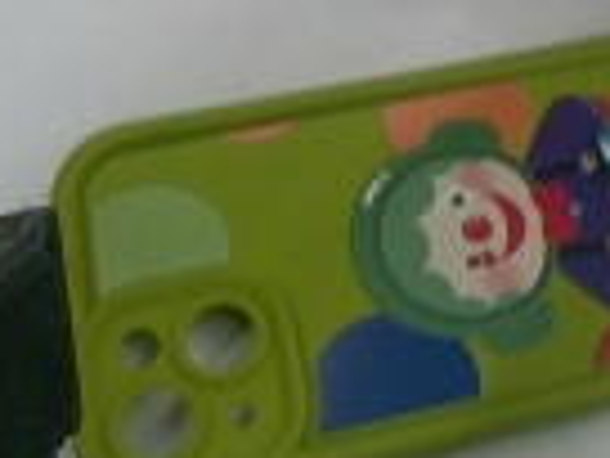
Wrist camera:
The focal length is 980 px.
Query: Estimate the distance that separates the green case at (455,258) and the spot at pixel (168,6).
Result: About 9 cm.
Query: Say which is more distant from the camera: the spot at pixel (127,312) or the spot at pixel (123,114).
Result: The spot at pixel (123,114).
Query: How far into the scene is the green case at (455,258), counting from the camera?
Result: About 18 cm.
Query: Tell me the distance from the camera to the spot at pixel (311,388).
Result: About 18 cm.
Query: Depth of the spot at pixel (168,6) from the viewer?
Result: About 22 cm.
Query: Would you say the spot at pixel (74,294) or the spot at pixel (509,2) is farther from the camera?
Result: The spot at pixel (509,2).
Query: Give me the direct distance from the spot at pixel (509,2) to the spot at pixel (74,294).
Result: About 11 cm.
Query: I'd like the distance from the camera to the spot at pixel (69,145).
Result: About 21 cm.
